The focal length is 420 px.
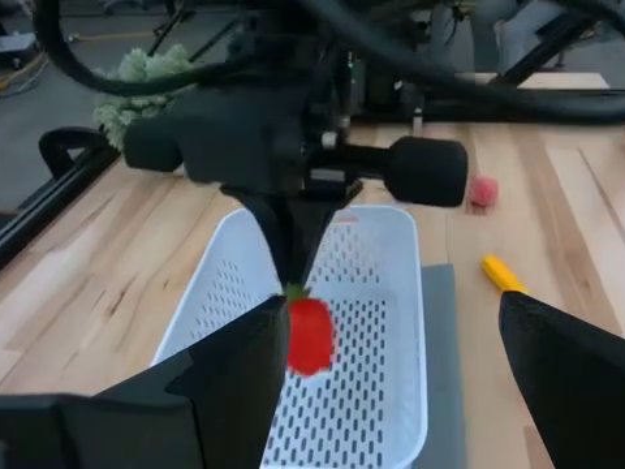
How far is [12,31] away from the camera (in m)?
4.149

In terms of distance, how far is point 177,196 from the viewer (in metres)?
0.529

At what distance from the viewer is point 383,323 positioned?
0.338m

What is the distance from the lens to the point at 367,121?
24.17 inches

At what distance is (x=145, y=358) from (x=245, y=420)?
0.308 meters

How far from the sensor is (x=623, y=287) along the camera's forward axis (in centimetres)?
33.9

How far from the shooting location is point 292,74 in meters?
0.189

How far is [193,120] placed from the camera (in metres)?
0.165

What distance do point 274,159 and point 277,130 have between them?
11 millimetres

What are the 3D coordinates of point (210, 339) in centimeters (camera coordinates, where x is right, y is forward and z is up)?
(-1.9, 8.1, -2.0)

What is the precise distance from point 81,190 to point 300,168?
49.2 centimetres

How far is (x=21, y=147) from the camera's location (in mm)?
2761

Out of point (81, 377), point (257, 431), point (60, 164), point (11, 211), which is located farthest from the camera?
point (11, 211)

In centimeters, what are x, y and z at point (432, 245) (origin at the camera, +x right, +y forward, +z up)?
(12.0, 40.8, -1.1)

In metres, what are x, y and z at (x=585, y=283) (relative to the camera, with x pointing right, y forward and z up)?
(0.241, 0.348, -0.043)

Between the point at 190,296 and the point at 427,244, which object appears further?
the point at 427,244

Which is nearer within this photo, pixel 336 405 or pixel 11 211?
pixel 336 405

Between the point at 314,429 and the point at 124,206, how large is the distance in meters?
0.368

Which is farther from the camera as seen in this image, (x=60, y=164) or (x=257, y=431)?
(x=60, y=164)

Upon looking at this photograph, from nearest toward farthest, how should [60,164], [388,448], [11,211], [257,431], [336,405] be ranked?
1. [257,431]
2. [388,448]
3. [336,405]
4. [60,164]
5. [11,211]

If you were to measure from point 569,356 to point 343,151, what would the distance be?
16.6 centimetres

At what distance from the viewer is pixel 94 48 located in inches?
161.17

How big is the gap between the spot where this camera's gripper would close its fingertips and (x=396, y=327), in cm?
23.7

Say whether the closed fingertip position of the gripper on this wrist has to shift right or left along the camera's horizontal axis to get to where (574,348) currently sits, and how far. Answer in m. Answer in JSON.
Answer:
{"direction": "right", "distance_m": 0.026}

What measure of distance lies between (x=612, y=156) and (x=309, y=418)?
0.478m

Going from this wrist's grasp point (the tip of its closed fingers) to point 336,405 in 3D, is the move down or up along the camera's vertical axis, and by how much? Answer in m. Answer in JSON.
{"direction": "down", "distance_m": 0.100}

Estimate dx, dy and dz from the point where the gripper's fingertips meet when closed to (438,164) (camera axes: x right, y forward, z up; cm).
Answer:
(3.7, 8.3, 5.2)
